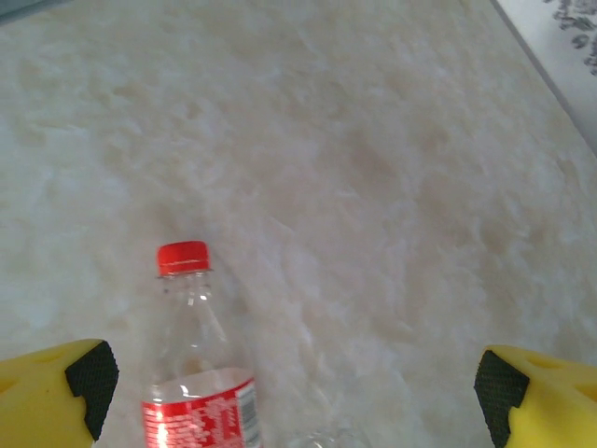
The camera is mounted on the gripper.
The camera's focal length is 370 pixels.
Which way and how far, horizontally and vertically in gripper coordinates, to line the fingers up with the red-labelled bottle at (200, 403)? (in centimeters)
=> left by 4.7 cm / down by 8.5 cm
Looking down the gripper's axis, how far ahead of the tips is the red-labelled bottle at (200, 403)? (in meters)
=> 0.054 m
